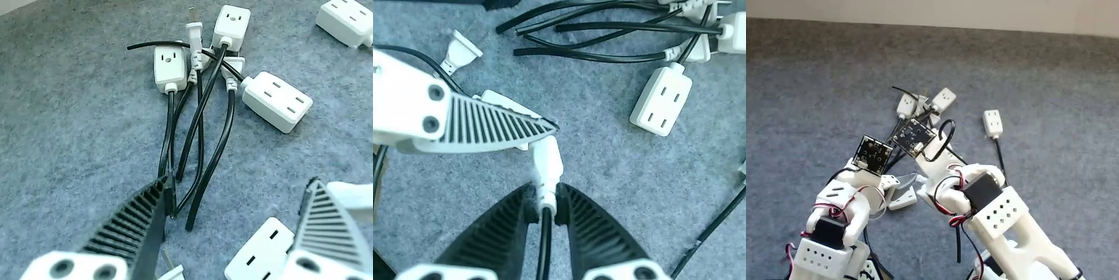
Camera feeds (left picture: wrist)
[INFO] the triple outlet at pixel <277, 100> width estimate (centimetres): 3.3
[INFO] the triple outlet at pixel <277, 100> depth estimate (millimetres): 208
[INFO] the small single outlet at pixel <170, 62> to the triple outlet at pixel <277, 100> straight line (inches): 4.1
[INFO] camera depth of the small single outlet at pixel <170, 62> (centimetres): 24.7
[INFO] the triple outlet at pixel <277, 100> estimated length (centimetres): 5.5
